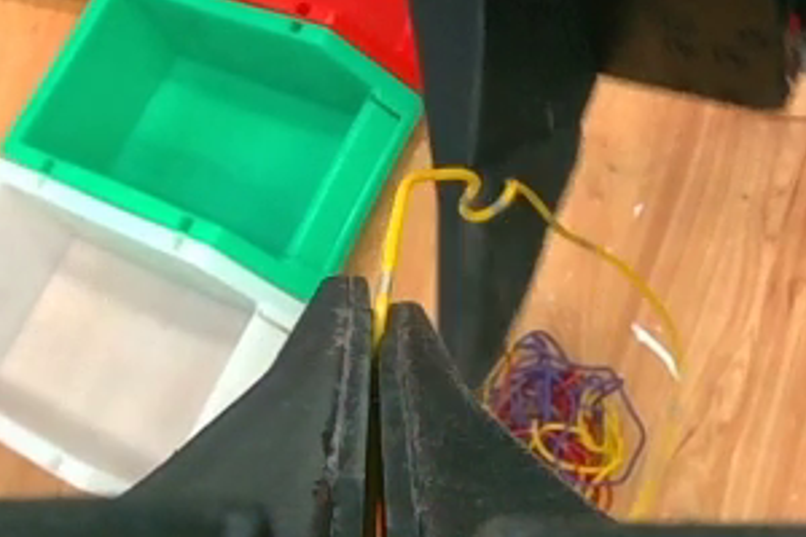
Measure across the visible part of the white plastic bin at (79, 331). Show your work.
Real size ≈ 11.9 cm
Edge pixels: (20, 450), (152, 223)
Apparent size = √((152 - 20)² + (450 - 223)²) = 263 px
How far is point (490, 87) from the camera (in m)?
0.20
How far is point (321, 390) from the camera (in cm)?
10.6
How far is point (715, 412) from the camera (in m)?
0.52
